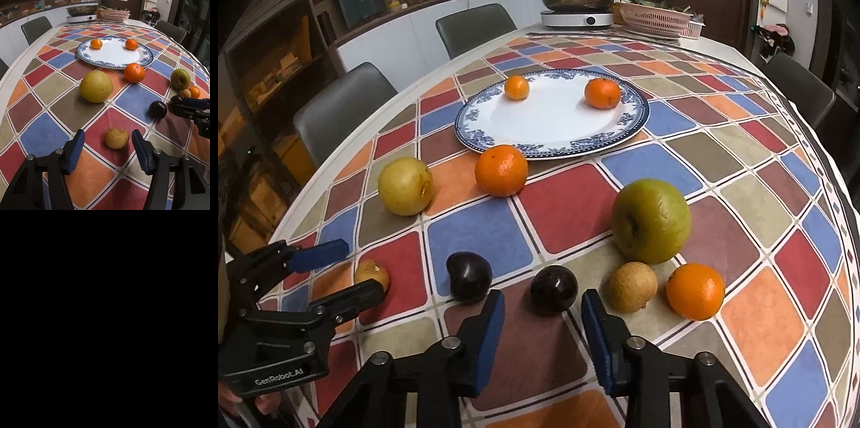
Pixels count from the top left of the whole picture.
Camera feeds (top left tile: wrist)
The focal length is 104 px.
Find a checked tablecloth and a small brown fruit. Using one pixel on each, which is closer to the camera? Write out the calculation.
Checked tablecloth: at (55, 85), depth ~ 18.6 cm
Small brown fruit: at (117, 138), depth ~ 11.2 cm
Compare the depths: 11.2 < 18.6
Answer: small brown fruit
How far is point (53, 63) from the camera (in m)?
0.23
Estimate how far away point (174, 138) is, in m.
0.14
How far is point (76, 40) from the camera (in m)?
0.33
